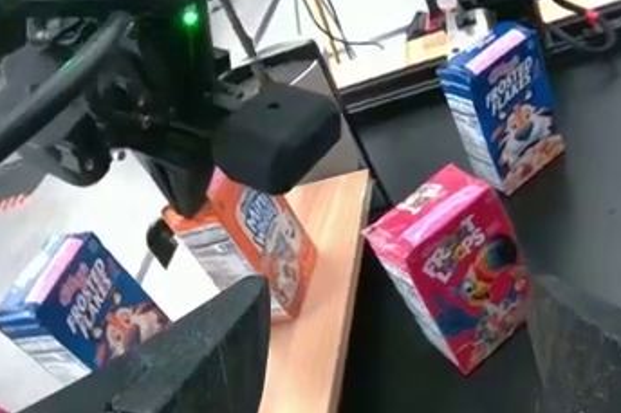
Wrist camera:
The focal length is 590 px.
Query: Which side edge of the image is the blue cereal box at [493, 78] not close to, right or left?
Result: Left.
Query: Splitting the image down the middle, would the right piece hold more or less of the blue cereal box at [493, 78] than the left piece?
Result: More.
